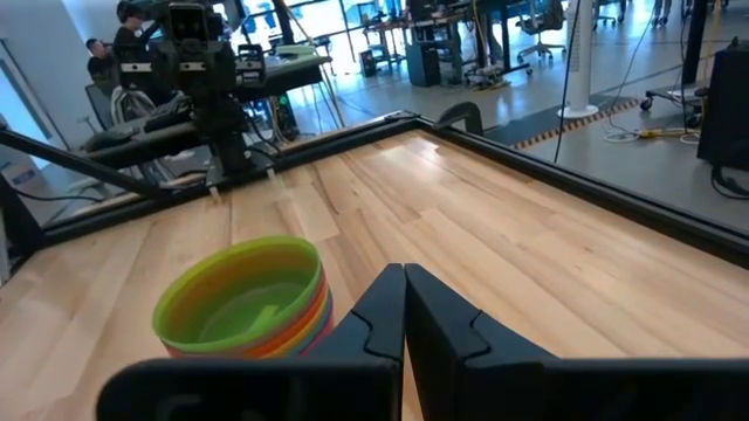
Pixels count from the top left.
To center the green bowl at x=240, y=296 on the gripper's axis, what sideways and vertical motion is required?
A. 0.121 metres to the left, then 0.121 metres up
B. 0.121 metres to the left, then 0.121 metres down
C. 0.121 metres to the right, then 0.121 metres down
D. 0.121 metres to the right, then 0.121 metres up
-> B
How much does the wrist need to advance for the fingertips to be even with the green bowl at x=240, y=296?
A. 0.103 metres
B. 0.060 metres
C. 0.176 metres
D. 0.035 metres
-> C
